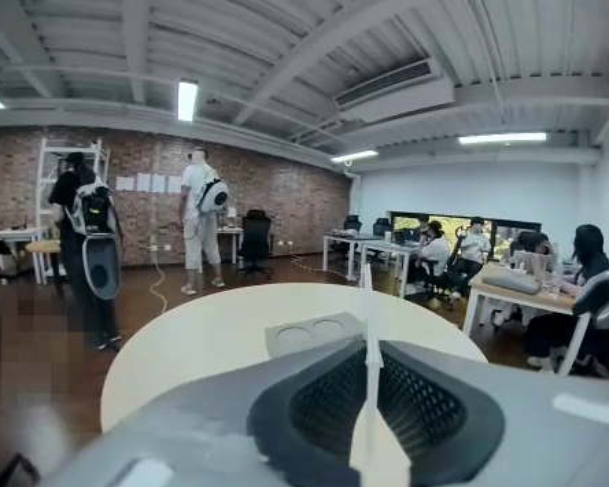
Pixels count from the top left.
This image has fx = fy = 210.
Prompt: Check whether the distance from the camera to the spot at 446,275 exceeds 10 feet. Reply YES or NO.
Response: NO

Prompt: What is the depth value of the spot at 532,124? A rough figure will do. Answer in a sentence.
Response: The camera sees the spot at 532,124 at a depth of 5 feet.

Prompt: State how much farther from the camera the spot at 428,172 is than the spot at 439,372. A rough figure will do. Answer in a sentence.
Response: The distance from the camera to the spot at 428,172 minus the distance to the spot at 439,372 comes out to 11 feet.

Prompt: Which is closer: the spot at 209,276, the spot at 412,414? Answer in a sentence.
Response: Between the spot at 209,276 and the spot at 412,414, the one that comes first in depth is the spot at 412,414.

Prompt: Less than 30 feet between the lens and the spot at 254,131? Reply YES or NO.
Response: YES

